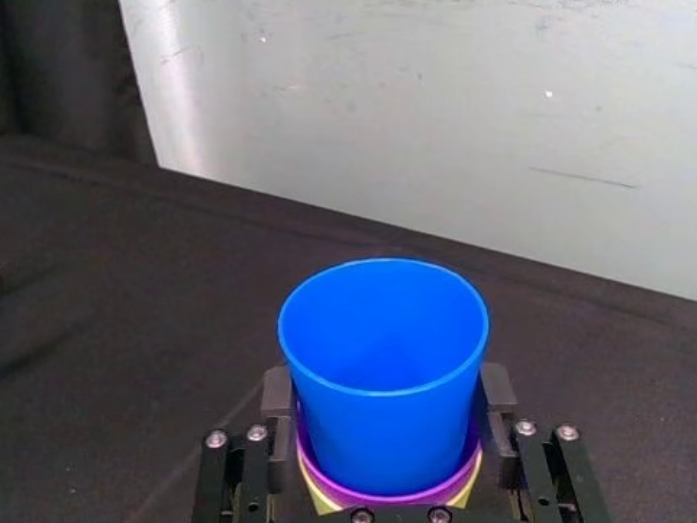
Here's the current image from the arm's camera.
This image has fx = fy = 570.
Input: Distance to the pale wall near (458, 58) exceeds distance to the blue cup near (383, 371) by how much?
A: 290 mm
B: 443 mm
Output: B: 443 mm
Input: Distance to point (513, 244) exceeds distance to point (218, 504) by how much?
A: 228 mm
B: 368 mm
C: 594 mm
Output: C: 594 mm
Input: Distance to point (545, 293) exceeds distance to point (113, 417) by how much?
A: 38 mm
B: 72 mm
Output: B: 72 mm
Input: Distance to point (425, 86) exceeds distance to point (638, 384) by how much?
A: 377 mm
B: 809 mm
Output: A: 377 mm
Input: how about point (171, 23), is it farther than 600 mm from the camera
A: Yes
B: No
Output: A: Yes
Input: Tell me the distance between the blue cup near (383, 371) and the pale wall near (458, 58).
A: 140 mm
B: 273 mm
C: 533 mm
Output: C: 533 mm
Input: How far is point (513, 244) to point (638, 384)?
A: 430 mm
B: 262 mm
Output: A: 430 mm
